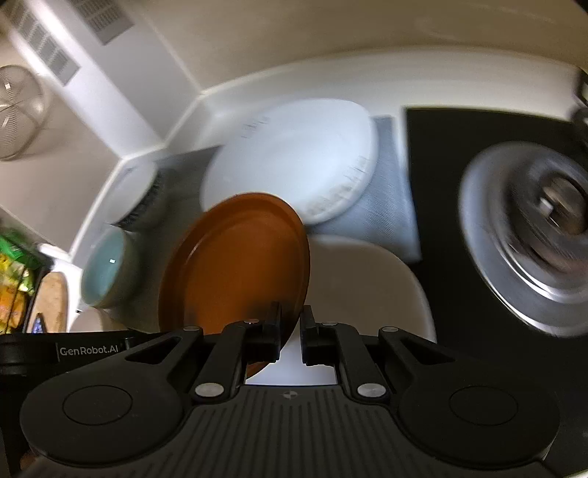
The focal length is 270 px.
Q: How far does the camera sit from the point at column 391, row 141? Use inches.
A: The camera is 11.1 in from the point at column 391, row 141.
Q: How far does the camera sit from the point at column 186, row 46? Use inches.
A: The camera is 14.3 in from the point at column 186, row 46.
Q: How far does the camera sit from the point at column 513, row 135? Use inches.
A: The camera is 9.1 in from the point at column 513, row 135.
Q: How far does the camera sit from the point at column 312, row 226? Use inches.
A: The camera is 10.4 in from the point at column 312, row 226.
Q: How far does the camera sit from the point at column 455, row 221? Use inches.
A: The camera is 8.6 in from the point at column 455, row 221.
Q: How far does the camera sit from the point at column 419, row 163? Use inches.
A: The camera is 10.3 in from the point at column 419, row 163.
